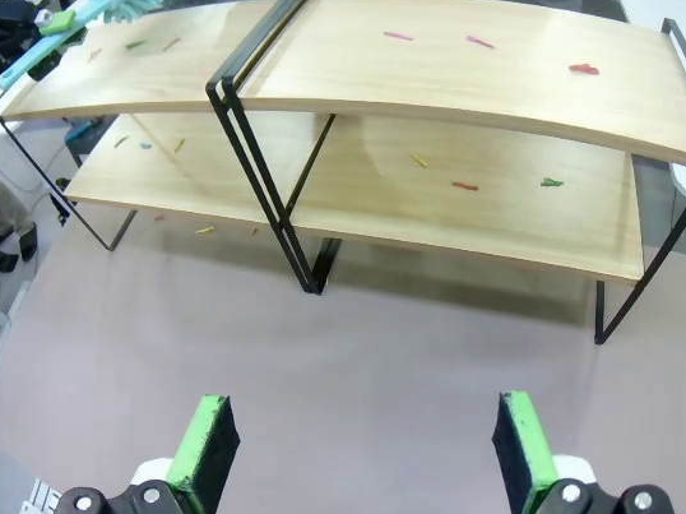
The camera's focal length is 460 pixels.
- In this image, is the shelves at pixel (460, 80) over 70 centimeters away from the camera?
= no
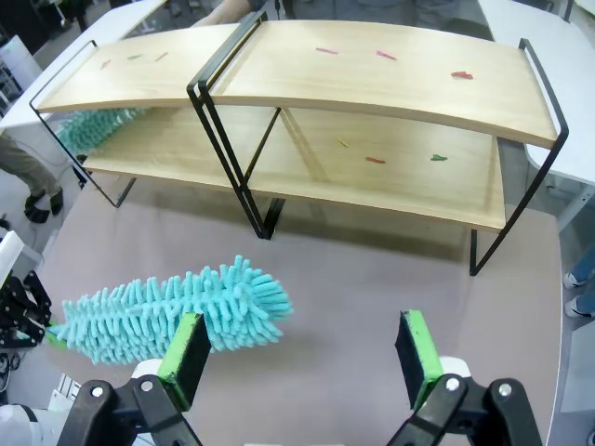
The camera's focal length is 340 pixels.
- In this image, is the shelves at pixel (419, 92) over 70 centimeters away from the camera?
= no
